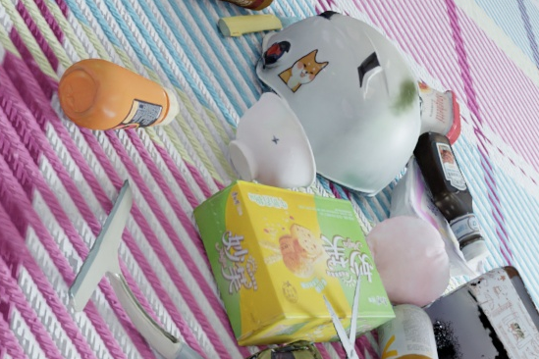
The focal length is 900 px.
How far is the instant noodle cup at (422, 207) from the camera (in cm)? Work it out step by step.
Opposite edges: (405, 168), (479, 274)
True size ≈ 18.9 cm
Size in the image = √((479 - 405)² + (274 - 168)²) = 129 px
Depth = focal length × true size / size in the image = 900 × 18.9 / 129 = 131.9 cm
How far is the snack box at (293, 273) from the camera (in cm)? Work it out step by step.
Opposite edges: (255, 183), (313, 342)
True size ≈ 18.4 cm
Size in the image = √((313 - 255)² + (342 - 183)²) = 169 px
Depth = focal length × true size / size in the image = 900 × 18.4 / 169 = 98.0 cm
